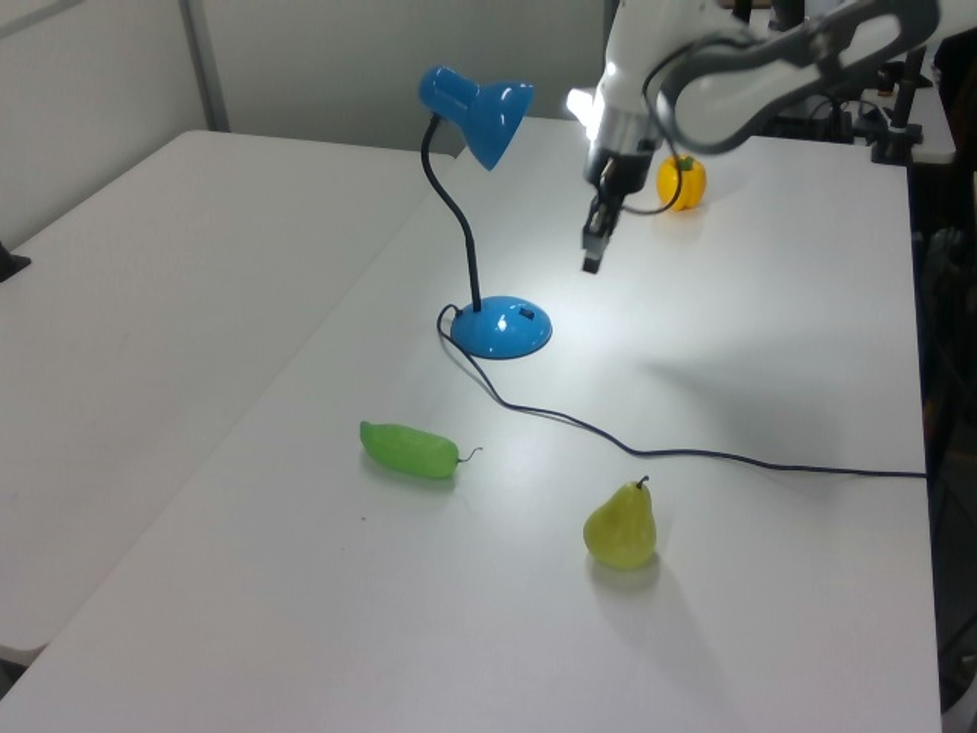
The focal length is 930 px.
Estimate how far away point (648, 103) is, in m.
0.99
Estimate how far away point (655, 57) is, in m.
0.96
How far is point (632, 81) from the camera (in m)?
0.98
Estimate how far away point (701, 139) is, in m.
0.90
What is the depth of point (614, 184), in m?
1.06
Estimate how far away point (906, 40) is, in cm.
82.5
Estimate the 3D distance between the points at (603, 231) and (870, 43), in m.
0.34
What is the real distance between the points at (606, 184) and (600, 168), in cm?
1.9
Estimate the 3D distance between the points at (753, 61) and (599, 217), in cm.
26.9
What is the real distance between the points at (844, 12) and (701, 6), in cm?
15.8
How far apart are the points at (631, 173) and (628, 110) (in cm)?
7.6
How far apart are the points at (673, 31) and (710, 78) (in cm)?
10.3
